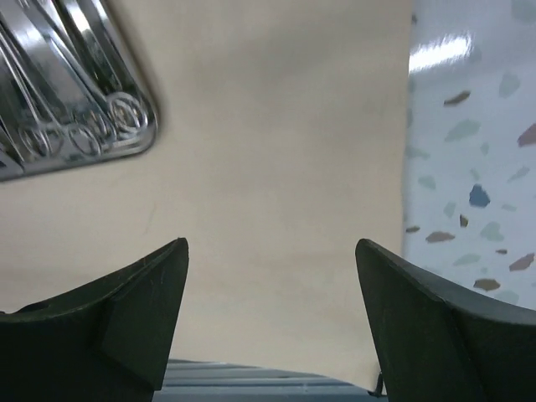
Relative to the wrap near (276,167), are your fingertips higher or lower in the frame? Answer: lower
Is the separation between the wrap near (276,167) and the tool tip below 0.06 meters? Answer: no
